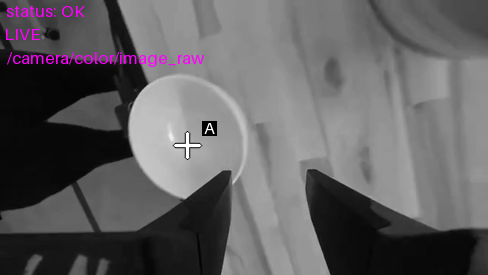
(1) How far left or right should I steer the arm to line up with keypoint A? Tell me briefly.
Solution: Something like 96 mm to the left.
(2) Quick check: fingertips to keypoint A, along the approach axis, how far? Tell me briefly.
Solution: 223 mm from the fingertips.
